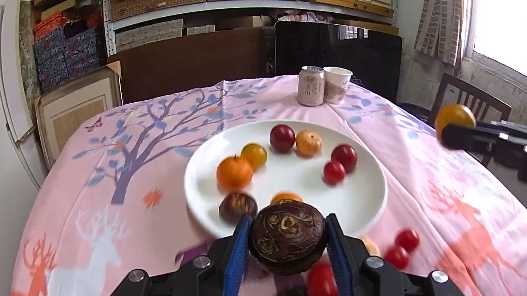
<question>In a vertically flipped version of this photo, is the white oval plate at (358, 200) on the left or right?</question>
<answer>right</answer>
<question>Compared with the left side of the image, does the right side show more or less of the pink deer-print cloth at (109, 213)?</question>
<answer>less</answer>
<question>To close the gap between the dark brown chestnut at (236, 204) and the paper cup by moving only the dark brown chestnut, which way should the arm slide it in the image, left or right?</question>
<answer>right</answer>
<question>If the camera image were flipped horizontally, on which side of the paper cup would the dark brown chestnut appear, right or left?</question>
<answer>right</answer>
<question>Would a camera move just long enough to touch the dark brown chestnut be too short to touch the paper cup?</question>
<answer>yes</answer>
